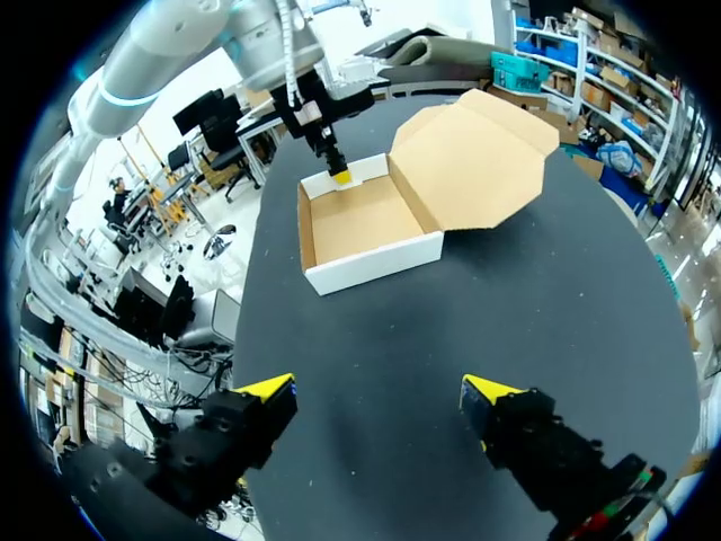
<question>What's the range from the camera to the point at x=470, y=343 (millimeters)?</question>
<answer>about 206 millimeters</answer>
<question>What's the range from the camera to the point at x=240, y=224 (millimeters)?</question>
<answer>about 1714 millimeters</answer>
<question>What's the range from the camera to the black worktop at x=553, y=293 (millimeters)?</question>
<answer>about 212 millimeters</answer>
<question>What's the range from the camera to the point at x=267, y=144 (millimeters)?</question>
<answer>about 2040 millimeters</answer>
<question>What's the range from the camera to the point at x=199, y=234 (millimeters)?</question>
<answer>about 1833 millimeters</answer>
